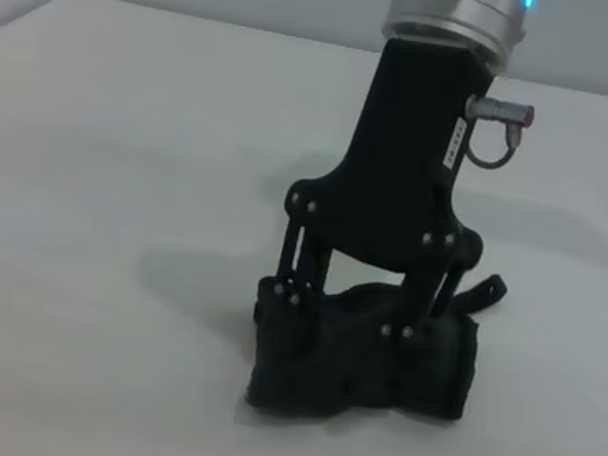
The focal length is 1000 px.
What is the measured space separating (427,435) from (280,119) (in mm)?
354

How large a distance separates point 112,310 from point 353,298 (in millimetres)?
121

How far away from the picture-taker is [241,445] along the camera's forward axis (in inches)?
16.81

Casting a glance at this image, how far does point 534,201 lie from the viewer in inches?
26.75

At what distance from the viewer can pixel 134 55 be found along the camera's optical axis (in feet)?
2.698

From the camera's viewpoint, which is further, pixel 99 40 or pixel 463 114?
pixel 99 40

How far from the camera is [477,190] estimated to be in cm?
68.4

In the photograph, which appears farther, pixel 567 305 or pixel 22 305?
pixel 567 305

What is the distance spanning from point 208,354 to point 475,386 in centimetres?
13.1

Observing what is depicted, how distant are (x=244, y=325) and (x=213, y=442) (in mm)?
92

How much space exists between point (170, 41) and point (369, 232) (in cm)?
48.0

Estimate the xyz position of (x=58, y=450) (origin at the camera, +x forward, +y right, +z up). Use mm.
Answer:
(409, -101, -92)

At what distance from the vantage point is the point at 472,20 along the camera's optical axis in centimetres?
41.4

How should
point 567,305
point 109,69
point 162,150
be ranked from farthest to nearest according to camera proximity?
1. point 109,69
2. point 162,150
3. point 567,305

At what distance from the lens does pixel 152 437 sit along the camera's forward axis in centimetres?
42.4

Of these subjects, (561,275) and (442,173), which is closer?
(442,173)

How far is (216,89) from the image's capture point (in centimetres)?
78.1

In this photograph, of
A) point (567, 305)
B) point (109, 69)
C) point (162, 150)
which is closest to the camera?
point (567, 305)

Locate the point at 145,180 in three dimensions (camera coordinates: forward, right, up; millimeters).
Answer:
(634, -100, 30)

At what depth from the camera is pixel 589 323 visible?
0.552 meters

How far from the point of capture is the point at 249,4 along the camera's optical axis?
91.2 cm

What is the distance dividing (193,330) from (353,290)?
8.2 centimetres

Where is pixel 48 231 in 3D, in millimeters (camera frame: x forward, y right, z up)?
(564, -143, -2)
